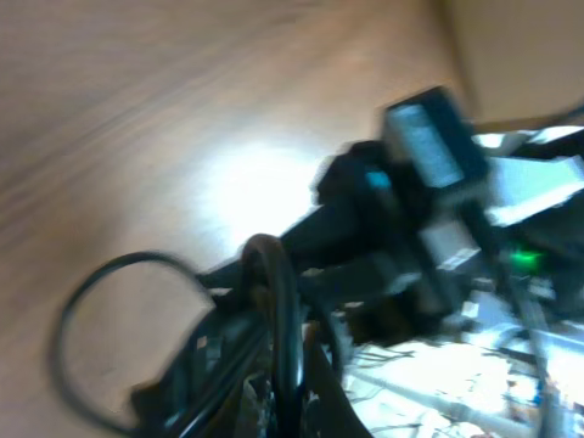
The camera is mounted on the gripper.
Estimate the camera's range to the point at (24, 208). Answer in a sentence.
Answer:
In this image, the depth of the point at (24, 208) is roughly 0.291 meters.
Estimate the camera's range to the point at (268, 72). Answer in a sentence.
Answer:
In this image, the depth of the point at (268, 72) is roughly 0.444 meters.
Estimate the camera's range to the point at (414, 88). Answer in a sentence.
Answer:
In this image, the depth of the point at (414, 88) is roughly 0.655 meters.
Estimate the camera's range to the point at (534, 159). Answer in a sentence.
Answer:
In this image, the depth of the point at (534, 159) is roughly 0.192 meters.
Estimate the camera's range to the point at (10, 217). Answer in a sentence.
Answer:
In this image, the depth of the point at (10, 217) is roughly 0.285 meters.
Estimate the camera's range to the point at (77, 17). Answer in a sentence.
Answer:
In this image, the depth of the point at (77, 17) is roughly 0.312 meters.
